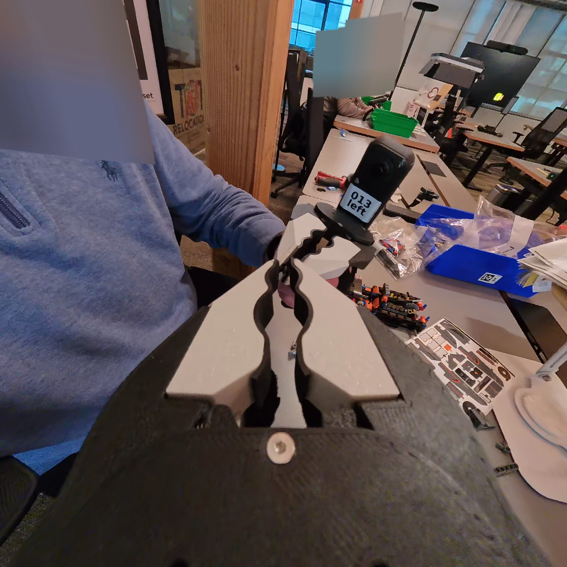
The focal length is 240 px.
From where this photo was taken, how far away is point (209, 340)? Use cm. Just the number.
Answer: 7.9
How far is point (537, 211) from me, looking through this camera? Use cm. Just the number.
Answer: 91.0
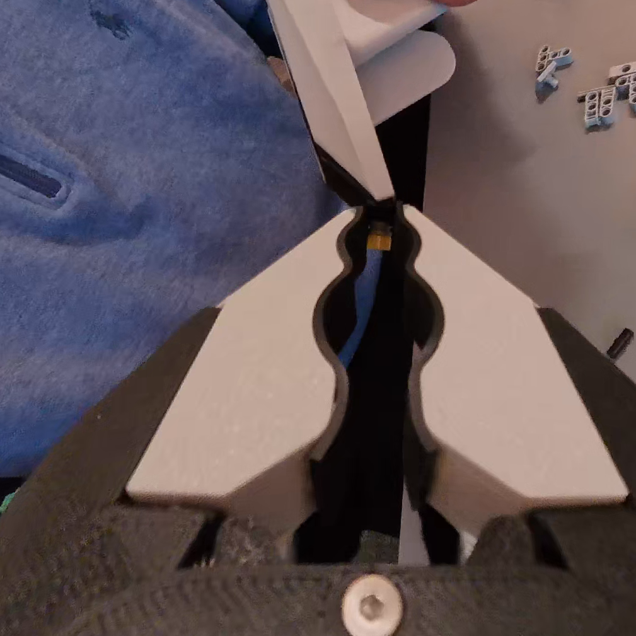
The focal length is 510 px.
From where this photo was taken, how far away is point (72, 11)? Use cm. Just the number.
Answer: 33.6
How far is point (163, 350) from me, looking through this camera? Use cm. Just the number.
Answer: 8.9
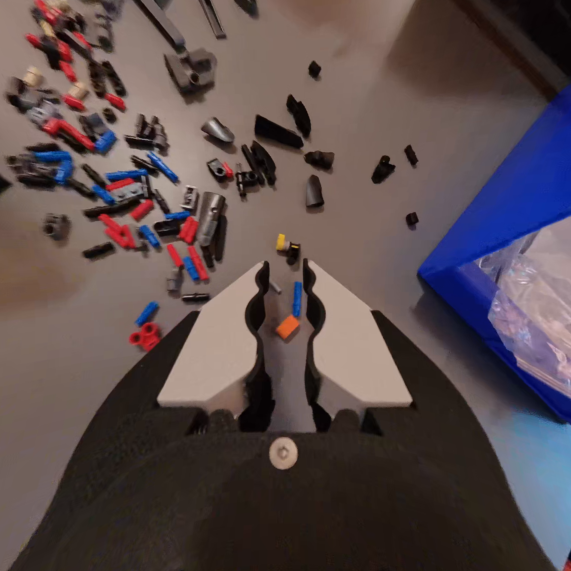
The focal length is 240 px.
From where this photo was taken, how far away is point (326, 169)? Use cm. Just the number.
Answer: 19.0
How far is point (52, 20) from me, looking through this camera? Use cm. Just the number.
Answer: 16.1
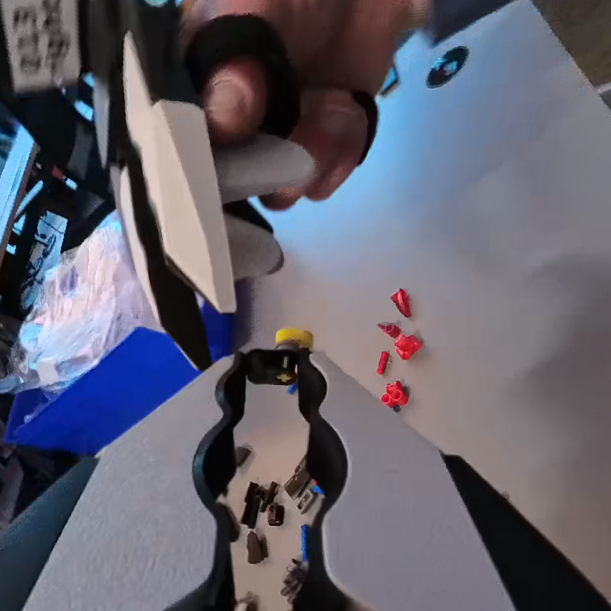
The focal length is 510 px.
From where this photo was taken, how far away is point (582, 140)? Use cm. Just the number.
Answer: 32.7
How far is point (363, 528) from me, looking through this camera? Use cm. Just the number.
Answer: 7.5
